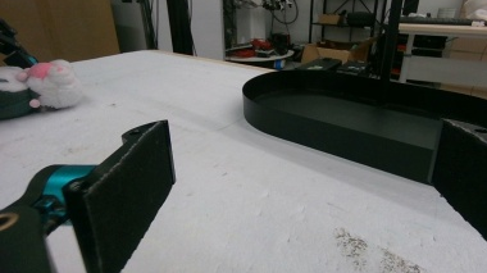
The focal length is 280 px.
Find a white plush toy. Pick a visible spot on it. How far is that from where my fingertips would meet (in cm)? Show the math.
Where the fingertips would meet: at (294, 136), depth: about 11.2 cm
White plush toy: at (51, 80), depth: about 31.4 cm
Forward = object depth - fingertip depth = 31.4 - 11.2 = 20.2 cm
Right of the fingertips: about -25.9 cm
Down from the fingertips: about -5.2 cm
Distance = sqrt(forward^2 + right^2 + down^2) = sqrt(20.2^2 + (-25.9)^2 + (-5.2)^2) = 33.3 cm
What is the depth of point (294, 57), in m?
3.404
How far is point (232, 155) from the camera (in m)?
0.249
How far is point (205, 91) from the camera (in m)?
0.409
